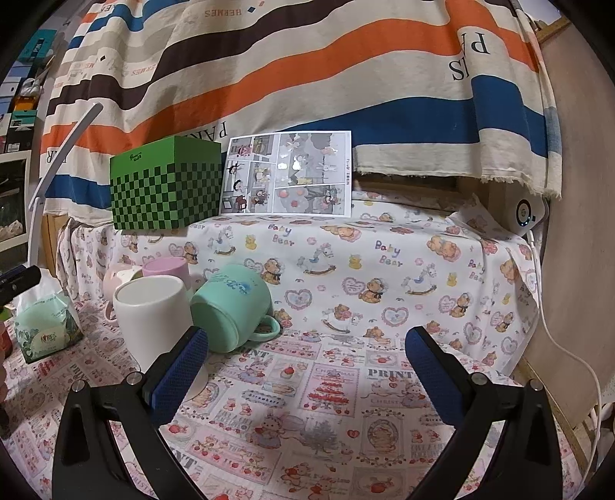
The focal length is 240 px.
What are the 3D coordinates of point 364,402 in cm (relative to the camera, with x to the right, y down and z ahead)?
(5.7, 14.0, 19.7)

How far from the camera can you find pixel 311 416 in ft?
0.60

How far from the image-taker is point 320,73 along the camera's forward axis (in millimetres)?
320

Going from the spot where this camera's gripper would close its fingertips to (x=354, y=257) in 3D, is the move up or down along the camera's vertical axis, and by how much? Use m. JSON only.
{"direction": "up", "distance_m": 0.039}

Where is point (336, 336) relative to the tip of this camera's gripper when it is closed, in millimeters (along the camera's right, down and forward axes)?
(40, 70, 182)

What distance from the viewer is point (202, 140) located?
1.034 ft

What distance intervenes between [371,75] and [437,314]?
0.35 m

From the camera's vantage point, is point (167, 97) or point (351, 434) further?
point (167, 97)

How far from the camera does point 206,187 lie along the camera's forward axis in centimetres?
34.9

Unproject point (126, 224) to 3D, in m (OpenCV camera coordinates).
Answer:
(-0.305, -0.058, 0.312)

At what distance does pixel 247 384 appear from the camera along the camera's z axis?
21.9cm

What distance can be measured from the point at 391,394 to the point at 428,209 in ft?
0.95

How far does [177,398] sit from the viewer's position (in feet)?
0.22

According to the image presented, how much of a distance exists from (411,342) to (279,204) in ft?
1.05

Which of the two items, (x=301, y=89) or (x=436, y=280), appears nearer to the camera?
(x=436, y=280)

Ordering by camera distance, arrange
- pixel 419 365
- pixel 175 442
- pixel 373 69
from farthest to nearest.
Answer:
pixel 373 69 > pixel 175 442 > pixel 419 365

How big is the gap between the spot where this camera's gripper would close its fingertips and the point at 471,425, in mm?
99

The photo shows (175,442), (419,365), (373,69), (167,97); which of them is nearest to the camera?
(419,365)

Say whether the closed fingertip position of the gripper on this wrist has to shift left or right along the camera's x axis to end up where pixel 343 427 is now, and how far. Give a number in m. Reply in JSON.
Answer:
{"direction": "right", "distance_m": 0.031}

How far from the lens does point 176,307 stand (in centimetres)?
17.4

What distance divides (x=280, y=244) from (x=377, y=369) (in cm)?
19.1

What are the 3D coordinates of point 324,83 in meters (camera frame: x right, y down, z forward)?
(0.031, -0.307, 0.329)

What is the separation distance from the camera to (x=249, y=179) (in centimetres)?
38.5

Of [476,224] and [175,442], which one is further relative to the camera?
[476,224]

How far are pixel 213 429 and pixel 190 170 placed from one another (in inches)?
12.88

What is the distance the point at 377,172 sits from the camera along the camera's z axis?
327mm

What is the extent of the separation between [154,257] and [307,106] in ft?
1.21
